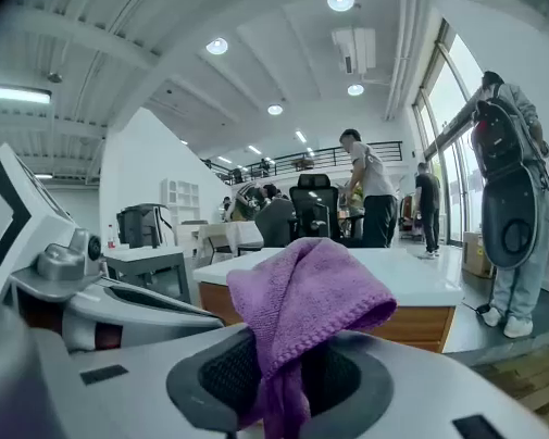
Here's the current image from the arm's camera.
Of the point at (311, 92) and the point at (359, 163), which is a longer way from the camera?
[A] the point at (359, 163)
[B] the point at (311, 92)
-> B
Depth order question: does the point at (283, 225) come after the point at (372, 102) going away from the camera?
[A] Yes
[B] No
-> B
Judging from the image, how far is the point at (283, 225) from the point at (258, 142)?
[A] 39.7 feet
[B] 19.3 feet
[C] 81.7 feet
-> B
